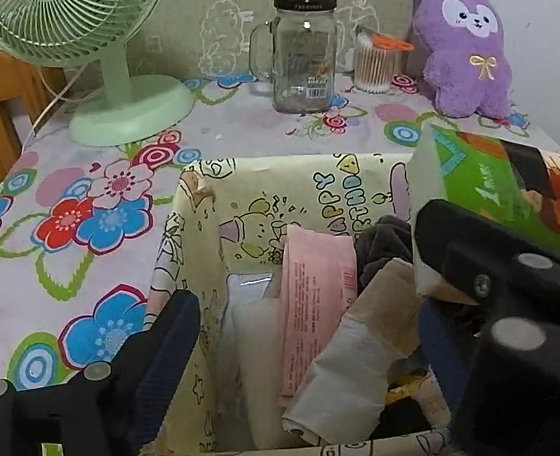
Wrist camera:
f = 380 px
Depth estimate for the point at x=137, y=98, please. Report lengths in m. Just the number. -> 0.448
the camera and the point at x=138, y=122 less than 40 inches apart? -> yes
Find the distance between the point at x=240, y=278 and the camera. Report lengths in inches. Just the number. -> 9.9
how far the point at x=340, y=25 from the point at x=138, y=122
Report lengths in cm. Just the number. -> 32.8
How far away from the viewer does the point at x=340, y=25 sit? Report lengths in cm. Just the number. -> 50.5
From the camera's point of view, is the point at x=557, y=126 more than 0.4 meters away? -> yes
